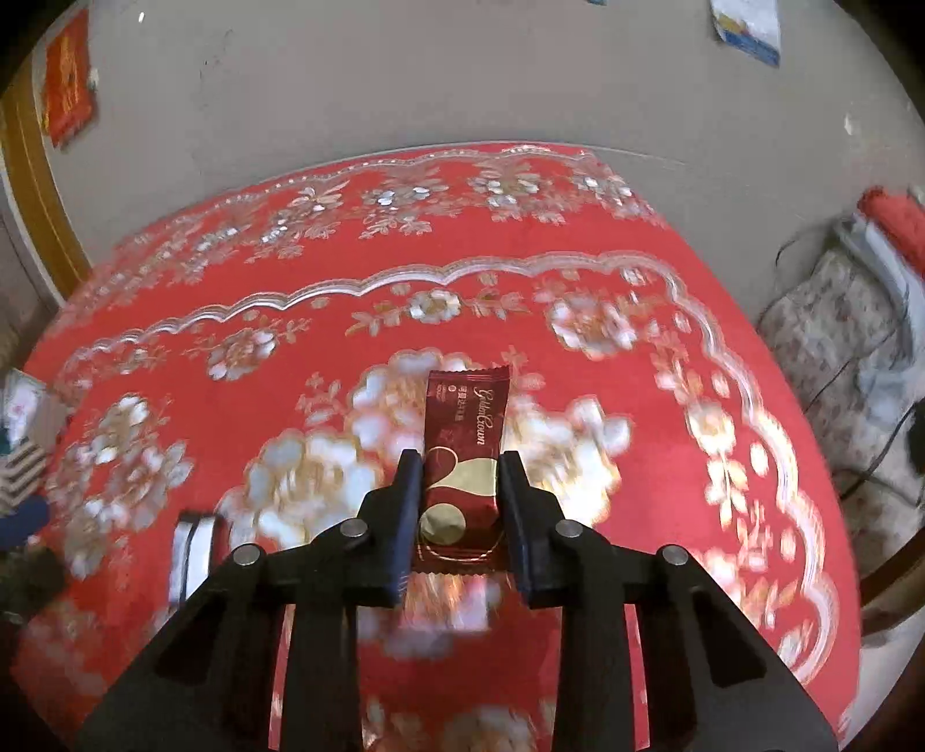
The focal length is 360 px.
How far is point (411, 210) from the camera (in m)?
0.274
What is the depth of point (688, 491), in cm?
11.6
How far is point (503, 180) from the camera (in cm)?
31.0
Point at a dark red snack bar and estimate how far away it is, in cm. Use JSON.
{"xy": [461, 539], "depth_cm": 9.9}
